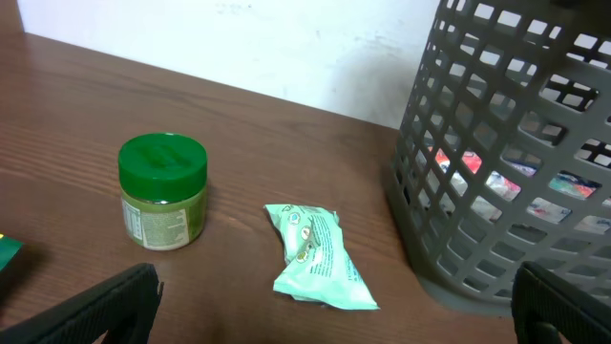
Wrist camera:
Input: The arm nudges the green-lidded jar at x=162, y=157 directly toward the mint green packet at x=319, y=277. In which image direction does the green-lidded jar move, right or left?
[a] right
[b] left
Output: [a]
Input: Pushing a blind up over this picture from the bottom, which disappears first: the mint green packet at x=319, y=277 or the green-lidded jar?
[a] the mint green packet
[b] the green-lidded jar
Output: [a]
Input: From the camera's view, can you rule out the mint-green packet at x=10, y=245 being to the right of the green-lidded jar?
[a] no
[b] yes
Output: [b]
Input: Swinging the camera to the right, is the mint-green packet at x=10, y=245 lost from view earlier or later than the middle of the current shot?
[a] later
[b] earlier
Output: [b]
